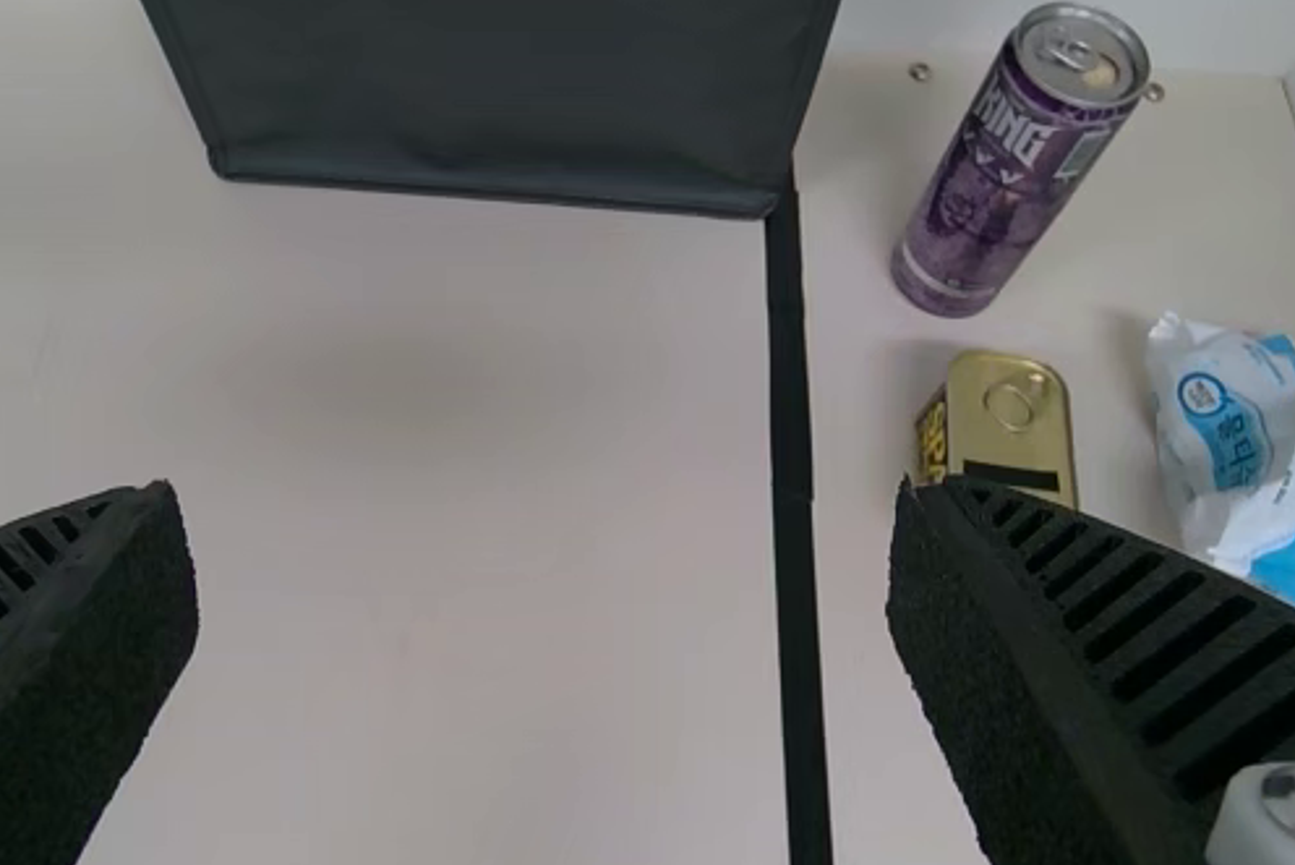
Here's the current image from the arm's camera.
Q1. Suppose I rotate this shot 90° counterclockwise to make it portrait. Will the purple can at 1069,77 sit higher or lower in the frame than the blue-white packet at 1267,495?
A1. lower

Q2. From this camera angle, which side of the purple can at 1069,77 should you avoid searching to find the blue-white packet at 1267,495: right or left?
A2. left

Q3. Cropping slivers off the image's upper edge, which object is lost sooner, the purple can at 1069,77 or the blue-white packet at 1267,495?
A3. the purple can

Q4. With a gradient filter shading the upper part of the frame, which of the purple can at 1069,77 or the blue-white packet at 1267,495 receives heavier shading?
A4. the purple can

